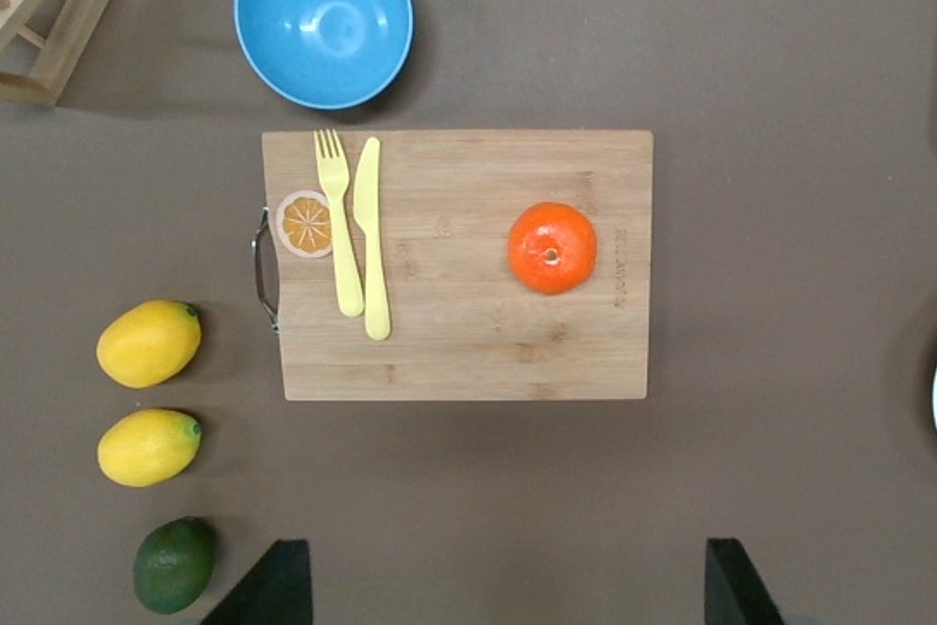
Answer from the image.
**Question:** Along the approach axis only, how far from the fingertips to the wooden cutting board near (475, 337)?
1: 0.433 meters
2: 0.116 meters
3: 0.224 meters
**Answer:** 1

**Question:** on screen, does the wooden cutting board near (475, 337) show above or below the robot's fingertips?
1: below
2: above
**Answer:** 2

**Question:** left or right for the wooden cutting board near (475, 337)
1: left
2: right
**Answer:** 1

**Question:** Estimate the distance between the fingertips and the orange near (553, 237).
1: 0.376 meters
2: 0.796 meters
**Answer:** 1

